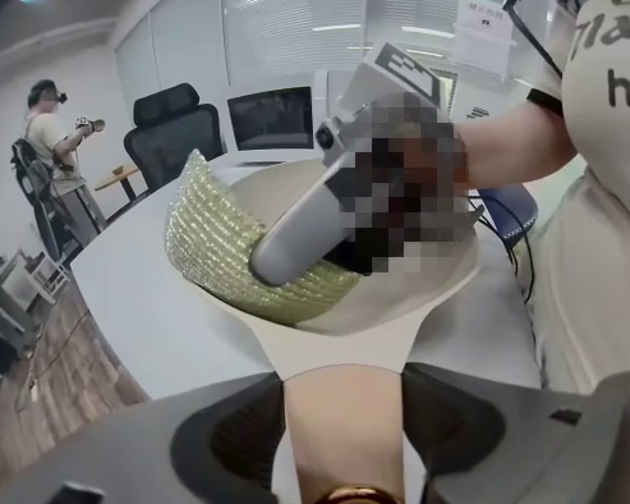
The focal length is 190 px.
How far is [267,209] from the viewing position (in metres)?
0.293

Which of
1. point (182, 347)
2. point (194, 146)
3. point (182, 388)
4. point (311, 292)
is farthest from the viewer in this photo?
point (194, 146)

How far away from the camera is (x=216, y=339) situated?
0.196 m

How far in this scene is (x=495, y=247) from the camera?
26.7 cm

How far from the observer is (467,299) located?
0.654 ft

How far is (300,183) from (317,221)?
240mm

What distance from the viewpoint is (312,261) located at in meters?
0.105

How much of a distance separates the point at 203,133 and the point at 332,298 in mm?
1249

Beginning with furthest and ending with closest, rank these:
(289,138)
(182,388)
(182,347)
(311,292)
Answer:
(289,138) → (182,347) → (182,388) → (311,292)

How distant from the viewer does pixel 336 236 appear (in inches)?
4.07

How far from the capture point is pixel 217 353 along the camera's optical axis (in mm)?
183

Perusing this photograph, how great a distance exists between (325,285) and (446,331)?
0.162m

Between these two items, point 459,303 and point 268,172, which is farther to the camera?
point 268,172

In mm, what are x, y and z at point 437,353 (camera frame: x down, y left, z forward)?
(104, -126, 158)

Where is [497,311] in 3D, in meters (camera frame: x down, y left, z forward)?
(0.073, -0.238, 0.179)

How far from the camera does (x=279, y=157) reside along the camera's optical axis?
1.869 feet

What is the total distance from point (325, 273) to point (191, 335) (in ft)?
0.643

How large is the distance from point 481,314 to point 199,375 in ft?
1.102

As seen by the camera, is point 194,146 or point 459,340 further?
point 194,146

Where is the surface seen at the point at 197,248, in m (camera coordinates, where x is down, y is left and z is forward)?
(-0.003, 0.069, 0.105)

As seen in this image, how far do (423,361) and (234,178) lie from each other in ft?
2.084

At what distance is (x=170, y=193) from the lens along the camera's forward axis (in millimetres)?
556

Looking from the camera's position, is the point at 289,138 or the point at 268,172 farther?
the point at 289,138
